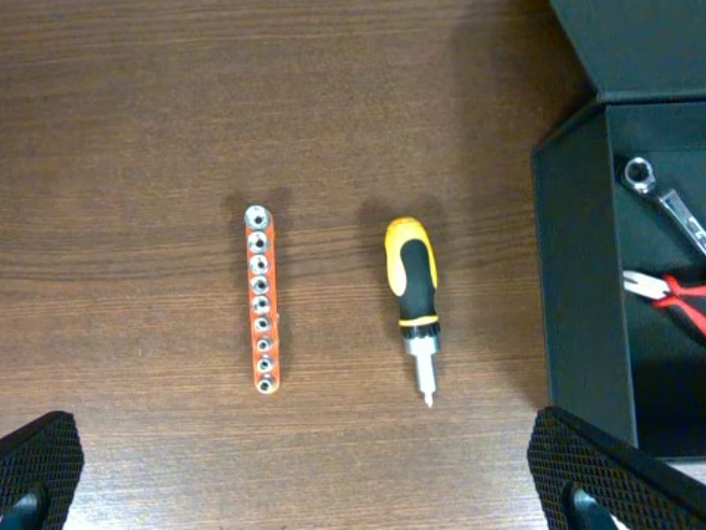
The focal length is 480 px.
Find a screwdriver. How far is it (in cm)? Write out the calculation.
Location: (411, 256)
Opposite edges: (404, 217), (431, 405)
Size in pixels = √((431 − 404)² + (405 − 217)²) = 190 px
Real size ≈ 12.2 cm
Distance from the camera = focal length × real size ÷ size in pixels = 480 × 12.2 ÷ 190 = 30.8 cm
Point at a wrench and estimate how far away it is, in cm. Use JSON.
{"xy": [639, 178], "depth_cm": 31.2}
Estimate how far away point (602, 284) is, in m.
0.251
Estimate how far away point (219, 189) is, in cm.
33.1
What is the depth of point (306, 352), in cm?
31.8
